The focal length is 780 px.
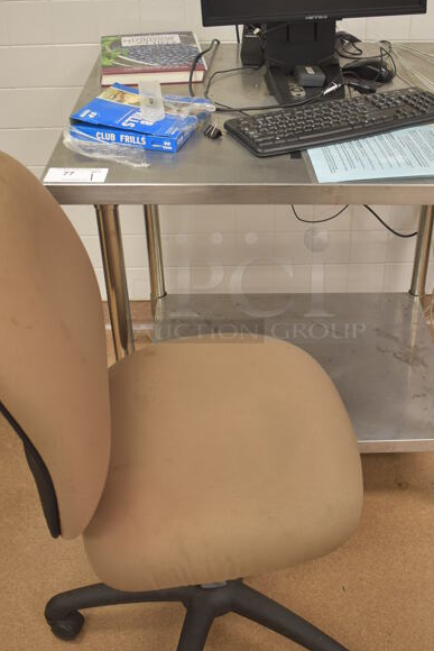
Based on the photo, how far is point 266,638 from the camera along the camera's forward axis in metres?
1.54

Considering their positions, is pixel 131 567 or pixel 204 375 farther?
pixel 204 375

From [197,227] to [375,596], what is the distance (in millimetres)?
1107

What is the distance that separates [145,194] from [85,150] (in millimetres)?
171

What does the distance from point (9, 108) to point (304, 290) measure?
38.4 inches

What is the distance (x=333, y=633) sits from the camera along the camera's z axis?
153 cm

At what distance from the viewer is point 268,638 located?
1.54m

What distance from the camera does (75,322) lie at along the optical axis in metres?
1.07

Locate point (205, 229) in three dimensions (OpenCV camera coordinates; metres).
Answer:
(-0.03, -0.28, 2.24)

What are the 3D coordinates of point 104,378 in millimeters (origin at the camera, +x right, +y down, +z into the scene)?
(-164, 78, 1161)

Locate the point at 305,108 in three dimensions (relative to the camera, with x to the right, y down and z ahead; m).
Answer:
(0.17, -0.41, 1.46)

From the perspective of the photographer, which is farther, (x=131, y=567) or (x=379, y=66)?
(x=379, y=66)

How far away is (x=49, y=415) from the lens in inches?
35.5

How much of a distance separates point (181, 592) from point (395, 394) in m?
0.72

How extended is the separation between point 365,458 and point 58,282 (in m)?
1.13

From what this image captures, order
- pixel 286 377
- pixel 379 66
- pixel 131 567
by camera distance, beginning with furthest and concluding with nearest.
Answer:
pixel 379 66 → pixel 286 377 → pixel 131 567

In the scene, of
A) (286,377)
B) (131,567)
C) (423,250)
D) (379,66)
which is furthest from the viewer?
(423,250)

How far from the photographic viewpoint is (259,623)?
4.74ft

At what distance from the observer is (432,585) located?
162cm

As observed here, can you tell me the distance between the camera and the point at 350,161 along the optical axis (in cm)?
133

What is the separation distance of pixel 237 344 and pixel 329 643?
1.82 feet

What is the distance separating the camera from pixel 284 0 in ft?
5.08
